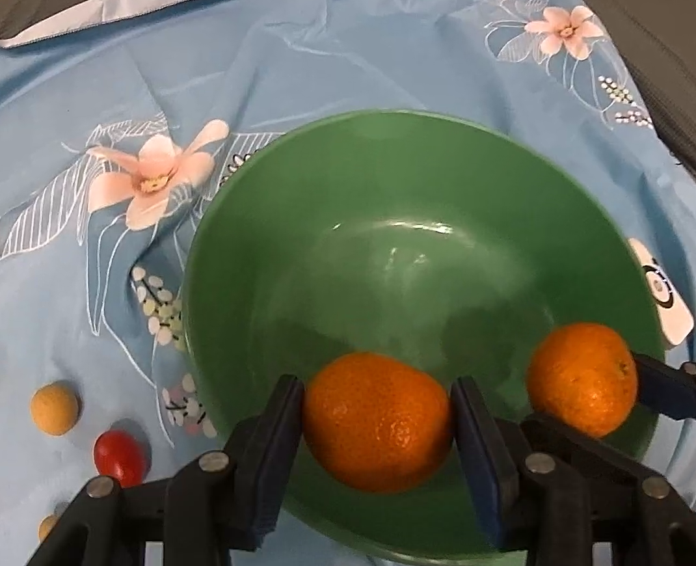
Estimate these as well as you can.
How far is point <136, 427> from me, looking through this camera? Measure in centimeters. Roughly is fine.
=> 17 cm
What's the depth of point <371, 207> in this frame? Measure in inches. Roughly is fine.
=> 9 in
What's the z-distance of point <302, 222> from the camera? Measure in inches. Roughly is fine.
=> 8 in
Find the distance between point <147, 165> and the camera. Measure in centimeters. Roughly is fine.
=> 24 cm
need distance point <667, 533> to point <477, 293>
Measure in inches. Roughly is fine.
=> 7 in
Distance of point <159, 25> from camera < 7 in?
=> no
